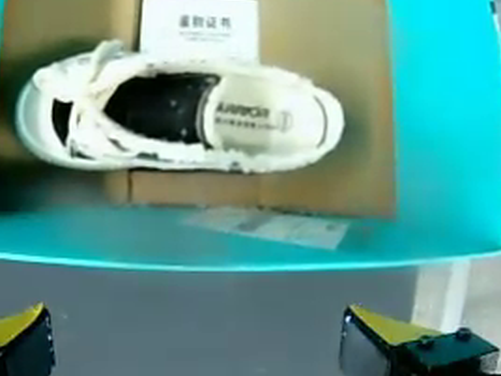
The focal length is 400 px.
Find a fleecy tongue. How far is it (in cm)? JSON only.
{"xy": [249, 115], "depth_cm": 30.7}
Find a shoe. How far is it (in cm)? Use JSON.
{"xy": [109, 107], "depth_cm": 28.5}
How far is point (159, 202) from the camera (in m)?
0.347
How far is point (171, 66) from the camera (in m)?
0.268
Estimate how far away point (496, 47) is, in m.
0.198
